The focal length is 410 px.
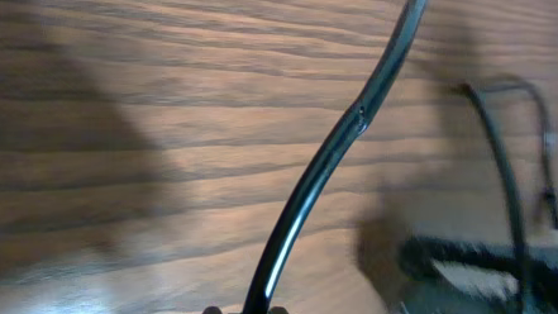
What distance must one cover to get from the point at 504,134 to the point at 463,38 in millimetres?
83

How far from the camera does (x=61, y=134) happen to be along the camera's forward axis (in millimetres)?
99

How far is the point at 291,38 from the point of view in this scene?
152 millimetres

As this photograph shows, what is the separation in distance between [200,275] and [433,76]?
159 millimetres

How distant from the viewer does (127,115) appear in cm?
11.1

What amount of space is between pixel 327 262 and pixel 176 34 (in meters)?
0.105

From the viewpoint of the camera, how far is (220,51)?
0.430 feet

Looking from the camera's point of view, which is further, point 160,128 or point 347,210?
point 347,210

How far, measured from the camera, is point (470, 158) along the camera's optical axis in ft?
0.828

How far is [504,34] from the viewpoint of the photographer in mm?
277

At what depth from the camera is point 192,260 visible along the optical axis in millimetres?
126

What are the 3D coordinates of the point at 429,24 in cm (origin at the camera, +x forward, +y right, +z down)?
(21.6, 7.4, -6.5)

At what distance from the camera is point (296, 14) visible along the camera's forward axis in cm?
15.3

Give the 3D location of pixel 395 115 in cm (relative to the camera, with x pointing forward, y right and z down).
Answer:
(19.8, 5.4, -1.9)

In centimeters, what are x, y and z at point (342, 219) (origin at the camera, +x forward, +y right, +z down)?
(17.4, 2.6, 2.7)

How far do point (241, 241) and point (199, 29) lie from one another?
6.9 cm

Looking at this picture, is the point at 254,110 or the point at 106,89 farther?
the point at 254,110

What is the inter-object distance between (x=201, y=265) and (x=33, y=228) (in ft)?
0.169

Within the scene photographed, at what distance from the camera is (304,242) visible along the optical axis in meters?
0.159

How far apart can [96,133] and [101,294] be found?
1.72 inches

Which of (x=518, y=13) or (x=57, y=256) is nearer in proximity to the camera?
(x=57, y=256)

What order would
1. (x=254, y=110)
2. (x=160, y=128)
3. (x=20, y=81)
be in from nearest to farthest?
(x=20, y=81)
(x=160, y=128)
(x=254, y=110)

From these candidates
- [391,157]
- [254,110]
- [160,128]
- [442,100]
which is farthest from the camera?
[442,100]
